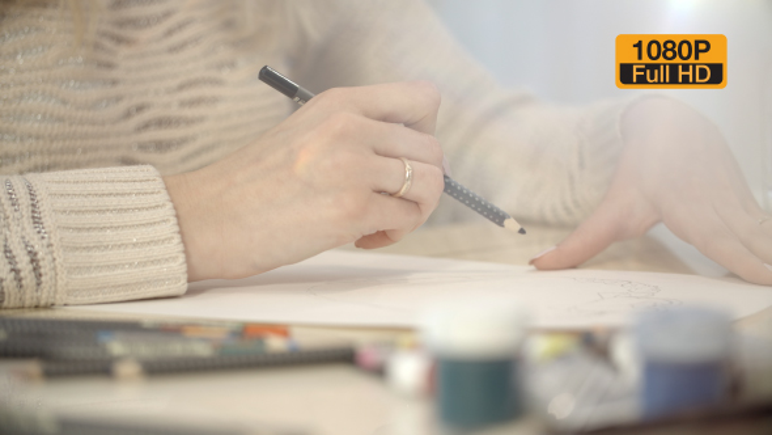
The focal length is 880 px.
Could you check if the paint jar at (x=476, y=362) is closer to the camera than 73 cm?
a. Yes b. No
a. Yes

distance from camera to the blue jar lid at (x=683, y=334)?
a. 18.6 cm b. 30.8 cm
b. 30.8 cm

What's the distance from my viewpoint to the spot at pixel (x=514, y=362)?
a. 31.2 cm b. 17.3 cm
a. 31.2 cm

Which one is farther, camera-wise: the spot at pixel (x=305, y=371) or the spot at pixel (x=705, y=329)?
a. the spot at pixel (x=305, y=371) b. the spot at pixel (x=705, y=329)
a. the spot at pixel (x=305, y=371)

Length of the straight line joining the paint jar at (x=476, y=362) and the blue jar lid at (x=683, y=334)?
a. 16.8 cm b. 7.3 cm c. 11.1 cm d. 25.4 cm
b. 7.3 cm

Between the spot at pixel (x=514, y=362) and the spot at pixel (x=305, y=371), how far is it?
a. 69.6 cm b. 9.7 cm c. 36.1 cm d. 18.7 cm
b. 9.7 cm

